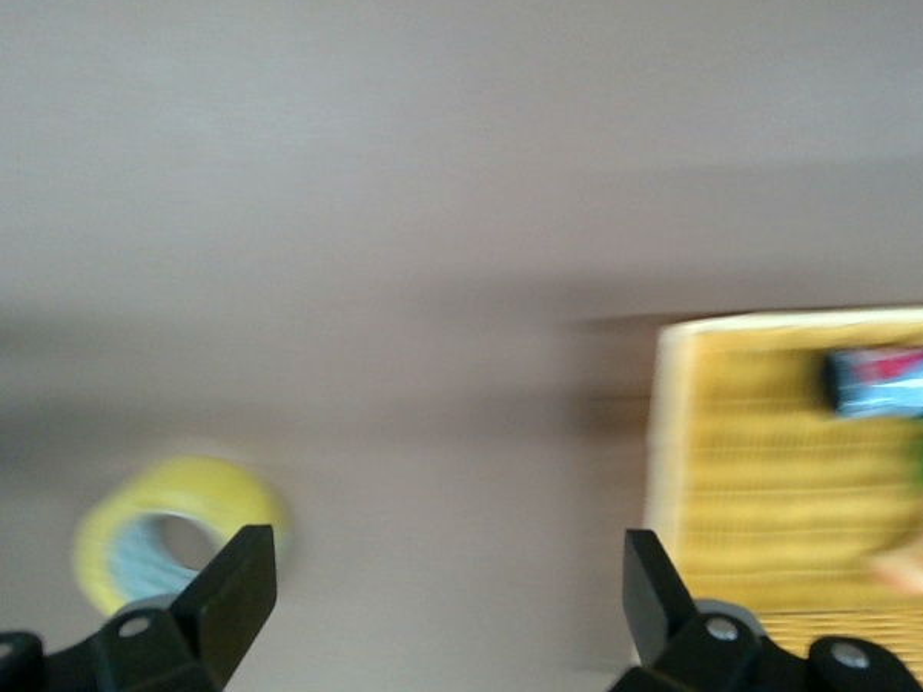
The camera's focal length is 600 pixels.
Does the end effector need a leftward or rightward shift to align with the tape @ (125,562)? Going by the photo, left.
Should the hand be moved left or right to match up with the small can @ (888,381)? Right for the small can @ (888,381).
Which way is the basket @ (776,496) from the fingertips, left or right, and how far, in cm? It comes to 21.9 cm right.
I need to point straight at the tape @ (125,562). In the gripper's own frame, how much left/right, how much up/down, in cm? The gripper should go 23.3 cm left and 12.3 cm down.
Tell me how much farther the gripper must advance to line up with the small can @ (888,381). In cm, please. 20.3 cm ahead.
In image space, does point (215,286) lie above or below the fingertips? In the picture, point (215,286) is above the fingertips.
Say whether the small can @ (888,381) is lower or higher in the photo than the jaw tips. The small can @ (888,381) is higher in the photo.
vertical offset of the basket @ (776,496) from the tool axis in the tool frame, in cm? Go 9.6 cm down.
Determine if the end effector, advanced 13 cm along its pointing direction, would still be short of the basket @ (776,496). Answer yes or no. yes
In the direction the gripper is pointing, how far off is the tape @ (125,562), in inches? 8.5 in more.
